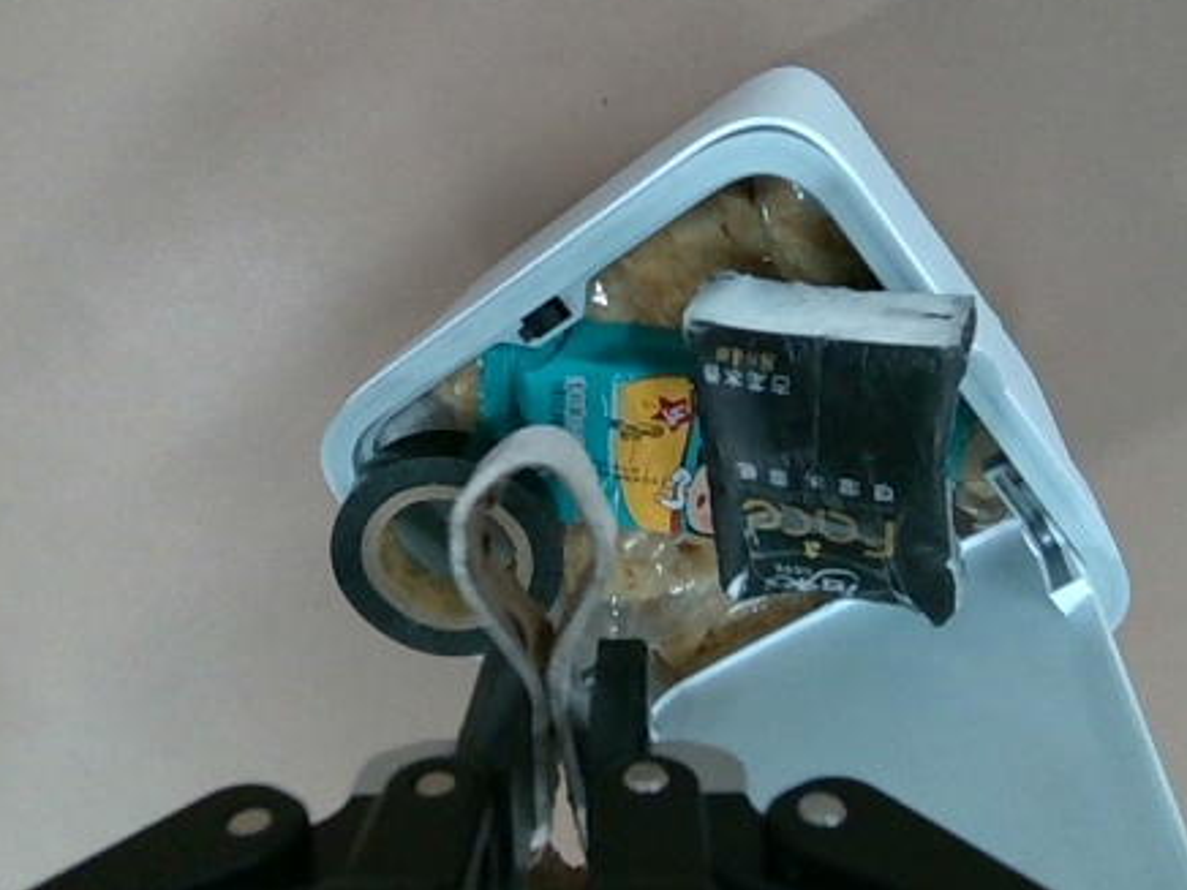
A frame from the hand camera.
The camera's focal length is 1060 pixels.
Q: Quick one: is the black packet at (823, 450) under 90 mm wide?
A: Yes.
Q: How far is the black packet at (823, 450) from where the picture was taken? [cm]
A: 20.3 cm.
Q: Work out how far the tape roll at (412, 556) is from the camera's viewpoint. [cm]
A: 25.8 cm.
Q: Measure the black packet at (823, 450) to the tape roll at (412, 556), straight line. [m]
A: 0.112 m.
